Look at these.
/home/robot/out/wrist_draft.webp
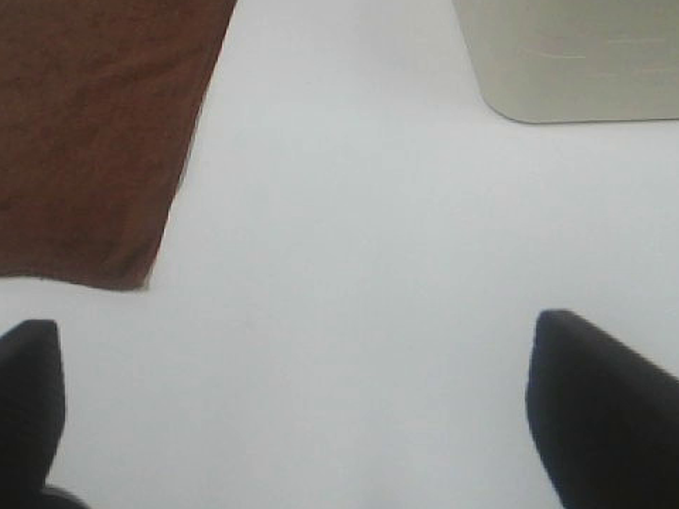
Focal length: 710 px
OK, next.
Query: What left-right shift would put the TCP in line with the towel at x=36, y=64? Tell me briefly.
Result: Maybe 6.8 in left.
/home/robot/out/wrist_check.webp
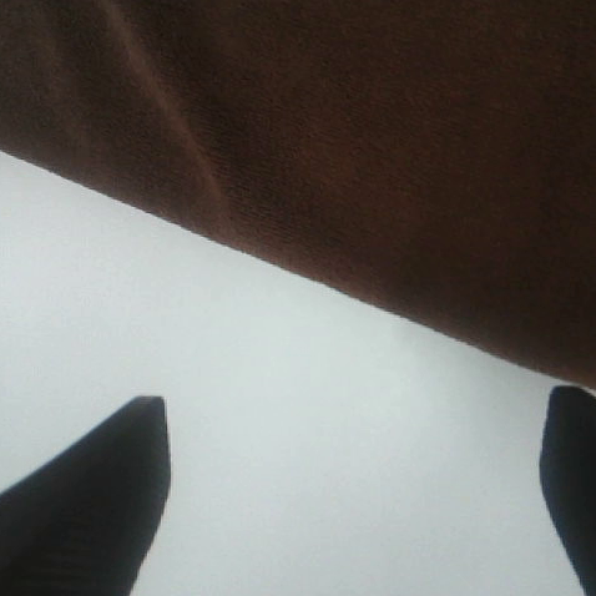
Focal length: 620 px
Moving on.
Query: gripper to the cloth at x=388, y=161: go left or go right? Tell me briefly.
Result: Right, that's it.
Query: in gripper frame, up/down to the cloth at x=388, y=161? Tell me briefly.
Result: 1.5 in up in the tool frame.
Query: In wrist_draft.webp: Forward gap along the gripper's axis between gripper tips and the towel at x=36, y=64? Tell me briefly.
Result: Approximately 16.0 in.
